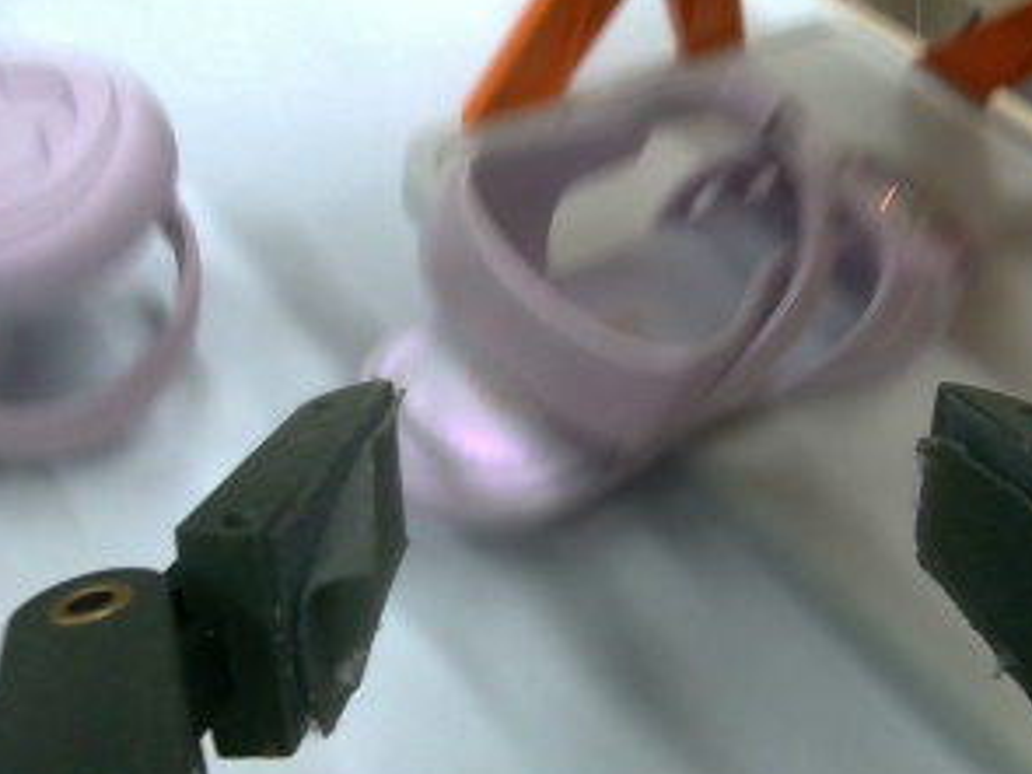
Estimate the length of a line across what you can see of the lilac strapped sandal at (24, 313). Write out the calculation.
Physical size ≈ 7.2 cm
Endpoints: (24, 61), (24, 457)
Size in pixels = 457 - 61 = 396 px
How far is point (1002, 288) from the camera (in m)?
0.254
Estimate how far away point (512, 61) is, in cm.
23.4
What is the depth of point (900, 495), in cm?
19.0
